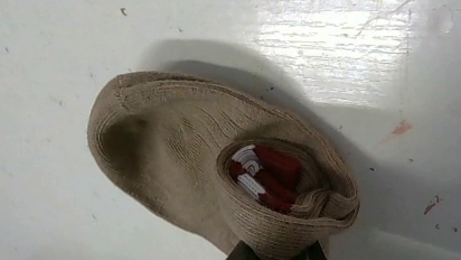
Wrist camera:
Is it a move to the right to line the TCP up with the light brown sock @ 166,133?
No

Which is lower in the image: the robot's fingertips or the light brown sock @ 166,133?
In the image, the robot's fingertips appear lower than the light brown sock @ 166,133.

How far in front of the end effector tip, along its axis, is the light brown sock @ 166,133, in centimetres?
Still 3.8 centimetres.

